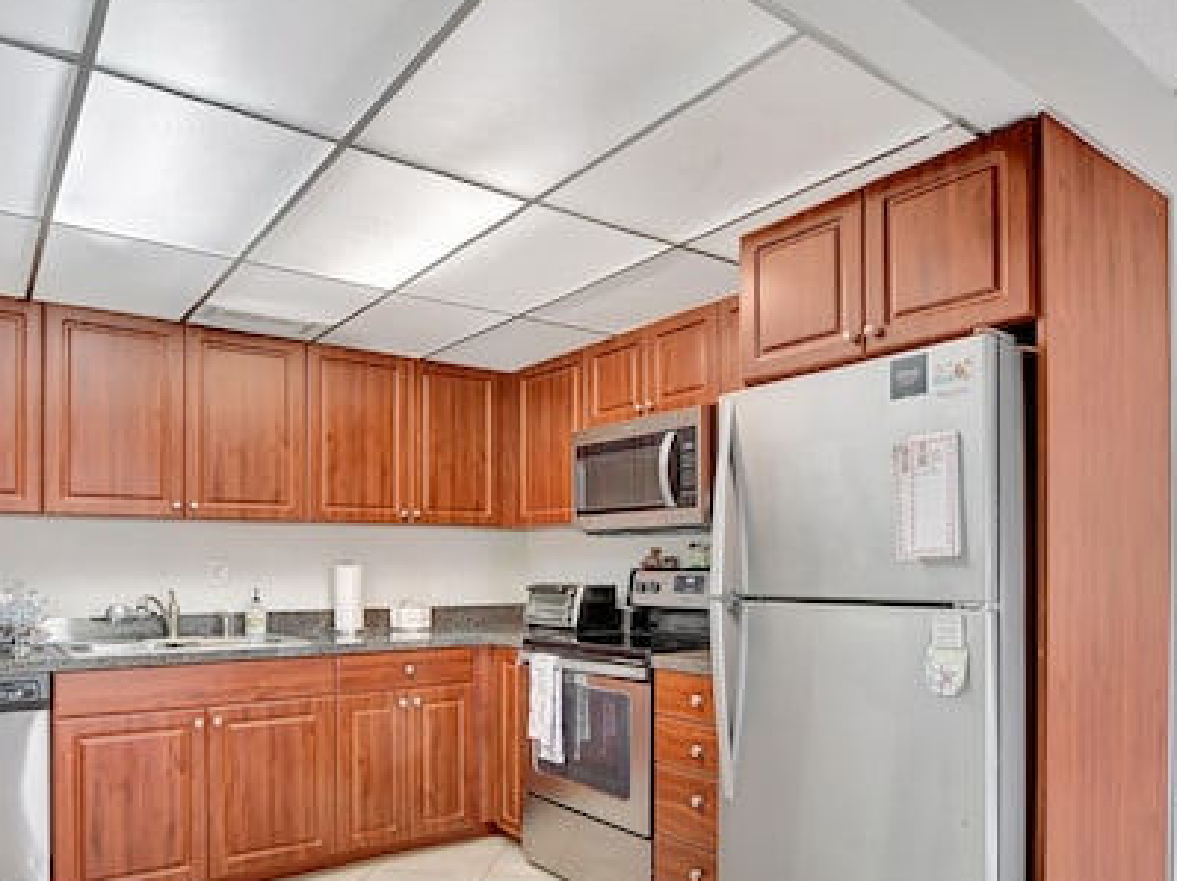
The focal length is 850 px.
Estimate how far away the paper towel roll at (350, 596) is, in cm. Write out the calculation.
Endpoints: (348, 562), (348, 637)
Actual span ≈ 36.4 cm
Span in the image = 637 - 562 = 75 px
Distance = focal length · actual span / span in the image = 850 · 36.4 / 75 = 412.5 cm
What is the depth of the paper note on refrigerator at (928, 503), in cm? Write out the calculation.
Endpoints: (926, 433), (932, 560)
Actual span ≈ 28.2 cm
Span in the image = √((932 - 926)² + (560 - 433)²) = 127 px
Distance = focal length · actual span / span in the image = 850 · 28.2 / 127 = 188.7 cm
